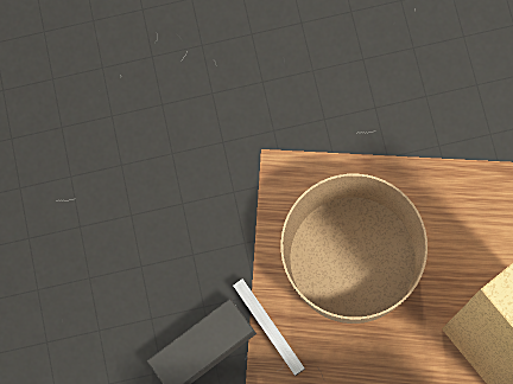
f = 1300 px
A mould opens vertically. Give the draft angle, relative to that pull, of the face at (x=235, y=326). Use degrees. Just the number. 90
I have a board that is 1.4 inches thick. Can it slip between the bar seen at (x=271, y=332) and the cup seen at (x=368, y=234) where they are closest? No.
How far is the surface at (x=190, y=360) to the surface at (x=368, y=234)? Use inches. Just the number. 6.1
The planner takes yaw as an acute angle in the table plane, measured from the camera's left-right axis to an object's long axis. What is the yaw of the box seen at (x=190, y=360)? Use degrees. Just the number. 37
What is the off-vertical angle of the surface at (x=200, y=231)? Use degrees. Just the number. 90
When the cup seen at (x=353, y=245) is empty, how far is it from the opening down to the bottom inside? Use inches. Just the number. 2.6
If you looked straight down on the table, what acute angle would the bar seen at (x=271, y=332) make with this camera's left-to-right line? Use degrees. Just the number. 55
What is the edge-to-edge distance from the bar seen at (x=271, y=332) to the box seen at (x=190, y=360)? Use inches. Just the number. 0.2
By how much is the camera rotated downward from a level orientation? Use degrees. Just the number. 79
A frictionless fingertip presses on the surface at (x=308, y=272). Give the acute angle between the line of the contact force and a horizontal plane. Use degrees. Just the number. 90
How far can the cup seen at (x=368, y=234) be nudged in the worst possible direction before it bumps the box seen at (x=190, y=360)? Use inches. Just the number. 1.5
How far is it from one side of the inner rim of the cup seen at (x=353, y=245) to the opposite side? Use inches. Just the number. 3.7
